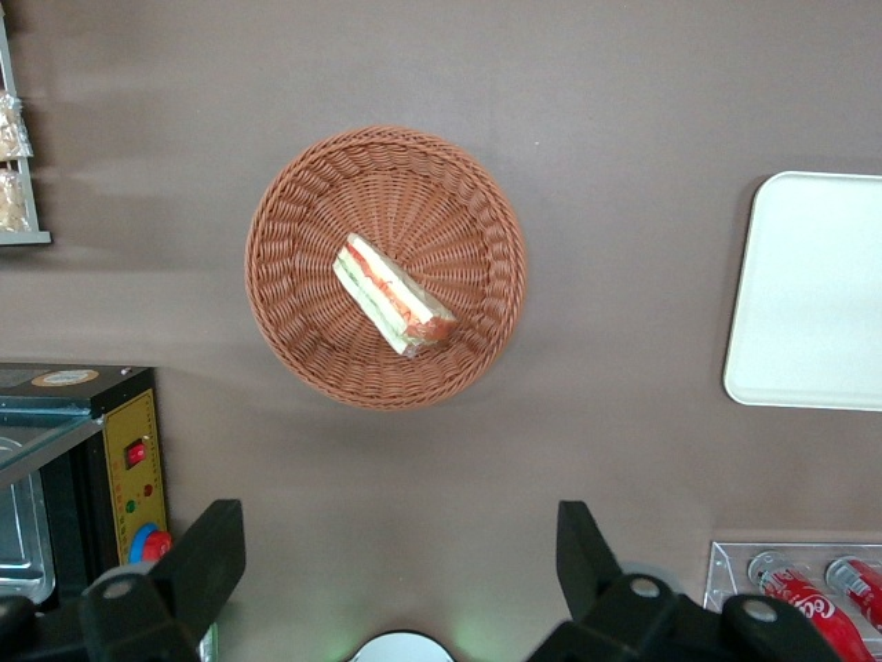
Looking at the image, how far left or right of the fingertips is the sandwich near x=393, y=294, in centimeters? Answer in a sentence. The lateral move that lines the hand up with the sandwich near x=393, y=294 is 3.5 centimeters to the left.
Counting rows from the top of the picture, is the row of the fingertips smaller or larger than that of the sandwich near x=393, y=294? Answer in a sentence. The row number is larger for the fingertips.
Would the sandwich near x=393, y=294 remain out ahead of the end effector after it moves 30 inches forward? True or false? False.
